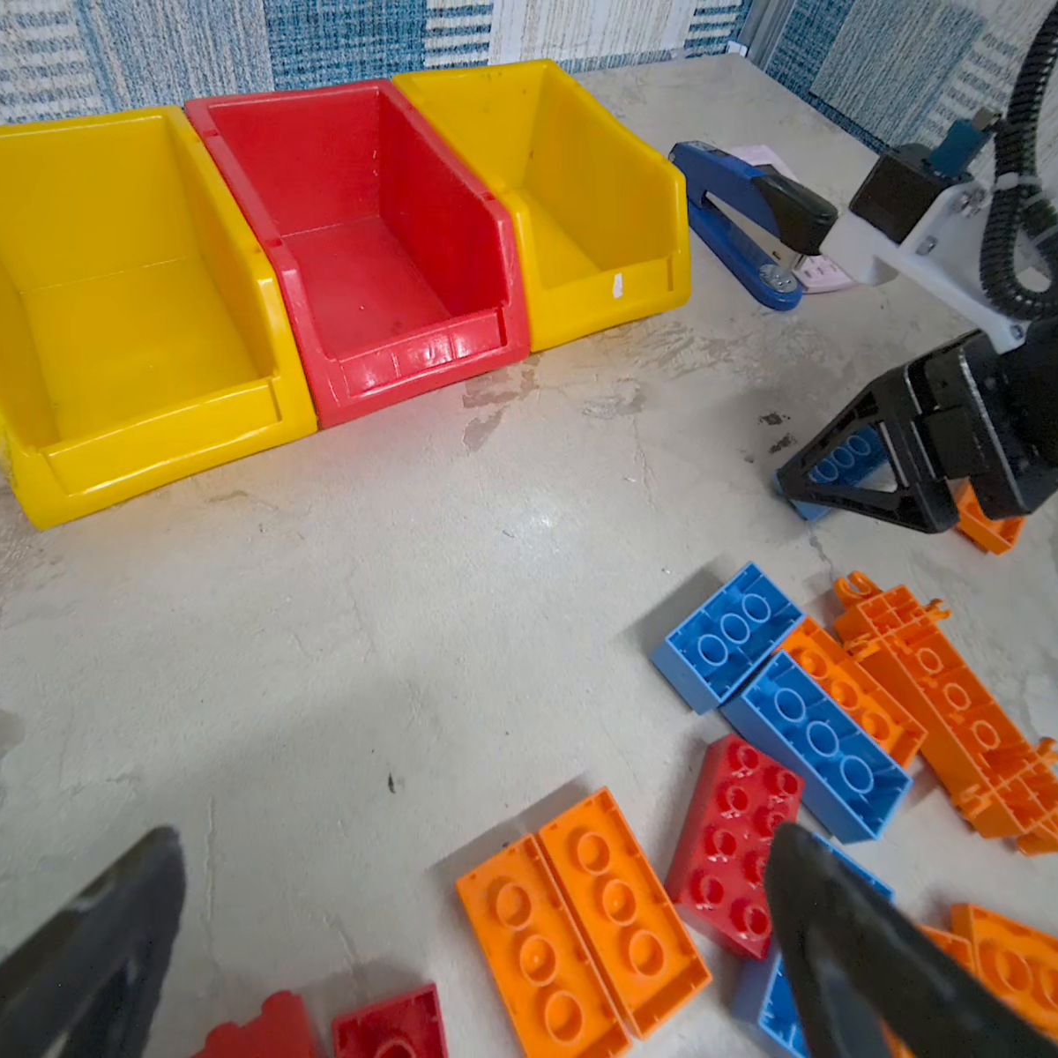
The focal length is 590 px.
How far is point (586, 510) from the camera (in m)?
0.309
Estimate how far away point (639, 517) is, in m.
0.312
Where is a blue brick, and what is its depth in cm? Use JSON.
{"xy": [720, 644], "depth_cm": 25.7}
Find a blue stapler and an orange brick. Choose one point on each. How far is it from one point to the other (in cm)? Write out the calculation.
Blue stapler: at (749, 189), depth: about 41.1 cm
Orange brick: at (644, 953), depth: about 20.5 cm
Offset in the image plane: about 37.7 cm
Depth offset = 41.1 - 20.5 = 20.6 cm
Distance = sqrt(offset in the image plane^2 + depth offset^2) = sqrt(37.7^2 + 20.6^2) = 43.0 cm
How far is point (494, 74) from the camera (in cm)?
37.8
